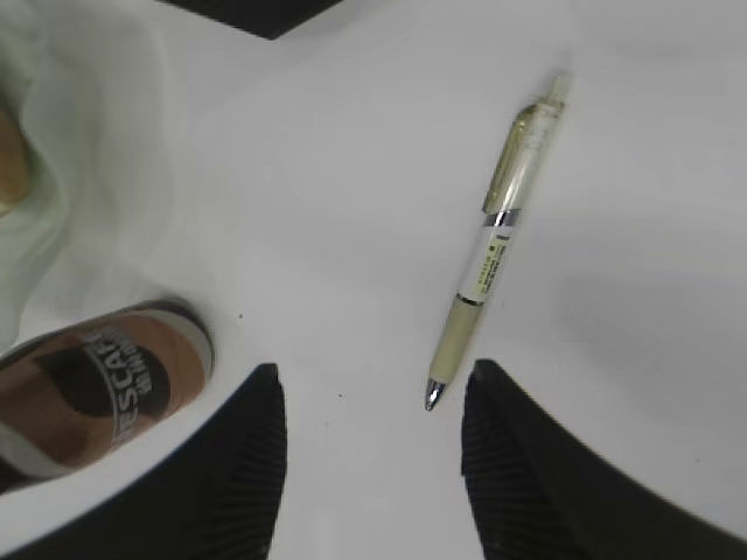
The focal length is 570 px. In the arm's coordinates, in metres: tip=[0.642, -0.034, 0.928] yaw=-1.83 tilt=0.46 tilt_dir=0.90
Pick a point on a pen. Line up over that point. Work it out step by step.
Pen: pixel (495, 238)
Spot straight below the gripper: (488, 254)
Gap right in the image ≈ 0.003 m
Gap up in the image ≈ 0.006 m
Image right, in the arm's axes = (cos(yaw), sin(yaw)) = (cos(-1.83), sin(-1.83)) = (-0.256, -0.967)
Image up, in the arm's axes = (-sin(yaw), cos(yaw)) = (0.967, -0.256)
Move = gap right × image right + gap up × image up = 0.003 × (-0.256, -0.967) + 0.006 × (0.967, -0.256) = (0.005, -0.004) m
Goal = tip + move = (0.642, -0.034) + (0.005, -0.004) = (0.647, -0.038) m
Distance to move = √(0.005² + (-0.004)²) = 0.006 m
Lined up to begin with (within 0.02 m)? 0.006 < 0.02, so yes
